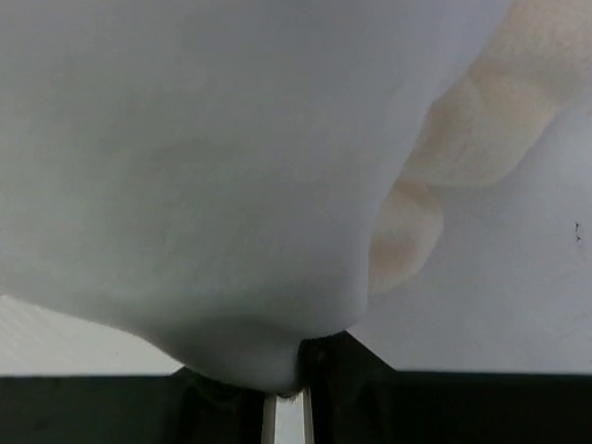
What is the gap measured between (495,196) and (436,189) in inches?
0.73

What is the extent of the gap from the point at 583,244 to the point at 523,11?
0.074 meters

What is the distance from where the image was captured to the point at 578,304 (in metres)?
0.153

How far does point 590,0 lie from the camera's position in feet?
0.421

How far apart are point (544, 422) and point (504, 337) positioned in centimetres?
14.1

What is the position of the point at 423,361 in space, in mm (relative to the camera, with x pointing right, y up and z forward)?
(46, -50, 164)

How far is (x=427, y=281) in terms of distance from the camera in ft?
0.511

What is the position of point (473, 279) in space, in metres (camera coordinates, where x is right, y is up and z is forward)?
(0.060, -0.019, 0.154)

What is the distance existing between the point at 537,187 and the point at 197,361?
117mm

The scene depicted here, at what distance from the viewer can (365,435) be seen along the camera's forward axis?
0.150 ft

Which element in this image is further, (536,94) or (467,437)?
(536,94)

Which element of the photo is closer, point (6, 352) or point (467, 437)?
point (467, 437)

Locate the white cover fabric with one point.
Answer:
(155, 133)

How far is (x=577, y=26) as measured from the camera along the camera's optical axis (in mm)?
130

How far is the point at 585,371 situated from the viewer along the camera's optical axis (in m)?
0.159

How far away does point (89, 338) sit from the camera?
0.573 feet

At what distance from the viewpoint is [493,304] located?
15.6 cm
